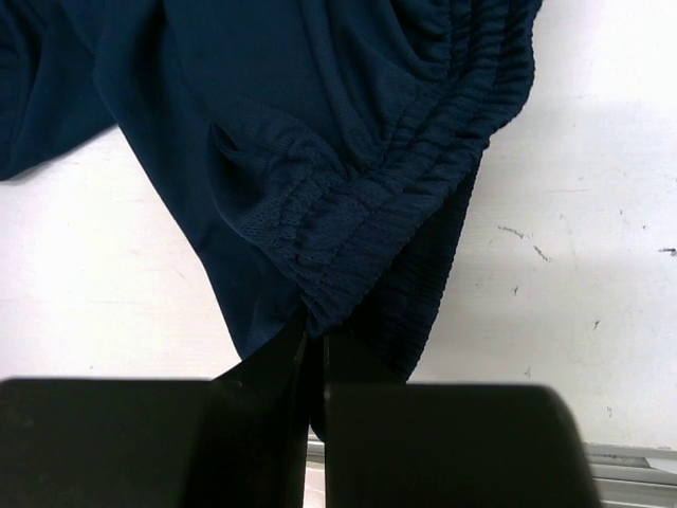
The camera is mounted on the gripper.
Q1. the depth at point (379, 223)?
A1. 132 mm

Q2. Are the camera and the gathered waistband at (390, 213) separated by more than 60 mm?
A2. yes

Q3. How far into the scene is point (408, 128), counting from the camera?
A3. 166 mm

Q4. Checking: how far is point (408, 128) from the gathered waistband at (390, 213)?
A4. 52 mm

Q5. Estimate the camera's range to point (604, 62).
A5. 210 mm

